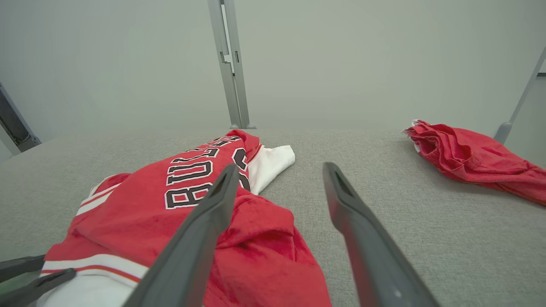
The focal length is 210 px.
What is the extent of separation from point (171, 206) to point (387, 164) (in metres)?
0.303

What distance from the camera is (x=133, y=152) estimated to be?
406 millimetres

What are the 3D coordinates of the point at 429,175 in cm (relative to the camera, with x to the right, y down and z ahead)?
(22.1, 3.3, 29.4)

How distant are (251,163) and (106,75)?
0.806 meters

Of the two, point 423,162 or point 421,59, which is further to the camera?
point 421,59

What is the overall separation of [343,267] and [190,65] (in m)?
0.761

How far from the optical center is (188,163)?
0.868 feet

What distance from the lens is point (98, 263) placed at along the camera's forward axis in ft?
0.642

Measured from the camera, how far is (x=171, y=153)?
1.267 feet

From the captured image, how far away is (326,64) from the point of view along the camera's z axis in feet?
2.239

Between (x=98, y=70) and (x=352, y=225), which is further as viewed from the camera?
(x=98, y=70)

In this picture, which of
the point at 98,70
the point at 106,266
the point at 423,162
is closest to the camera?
the point at 106,266

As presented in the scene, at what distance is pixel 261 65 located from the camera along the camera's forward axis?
70.7 centimetres

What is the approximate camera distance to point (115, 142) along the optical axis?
0.455 metres

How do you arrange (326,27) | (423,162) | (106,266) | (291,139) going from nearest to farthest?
1. (106,266)
2. (423,162)
3. (291,139)
4. (326,27)

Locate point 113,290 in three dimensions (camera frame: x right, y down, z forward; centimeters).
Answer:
(-13.7, 11.9, 17.5)

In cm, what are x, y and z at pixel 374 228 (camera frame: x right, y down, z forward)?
(3.4, 2.6, 7.1)

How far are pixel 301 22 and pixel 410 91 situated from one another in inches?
16.58

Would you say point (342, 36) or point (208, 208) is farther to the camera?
point (342, 36)

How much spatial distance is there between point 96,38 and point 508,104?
1.444 metres

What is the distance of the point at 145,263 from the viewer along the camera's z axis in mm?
178

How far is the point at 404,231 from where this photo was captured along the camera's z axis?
22.0 centimetres

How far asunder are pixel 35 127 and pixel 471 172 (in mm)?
1516
